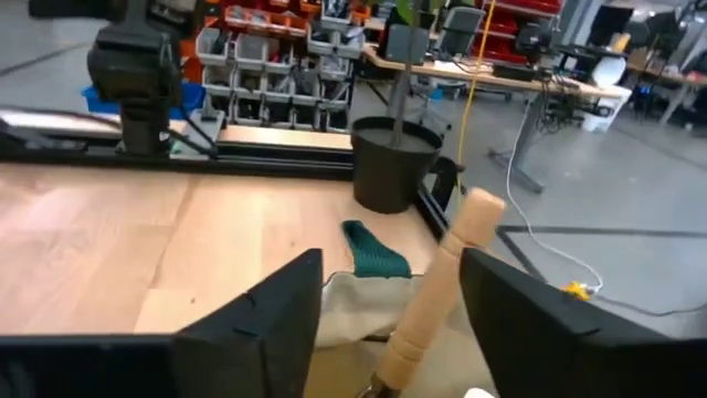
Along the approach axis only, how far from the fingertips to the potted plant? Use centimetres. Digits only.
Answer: 35.5
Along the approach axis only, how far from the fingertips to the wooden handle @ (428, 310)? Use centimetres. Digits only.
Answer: 2.1
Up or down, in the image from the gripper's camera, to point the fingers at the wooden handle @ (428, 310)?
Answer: down
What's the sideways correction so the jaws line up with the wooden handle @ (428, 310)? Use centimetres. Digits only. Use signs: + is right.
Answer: +1.8
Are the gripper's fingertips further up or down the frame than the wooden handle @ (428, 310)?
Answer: up
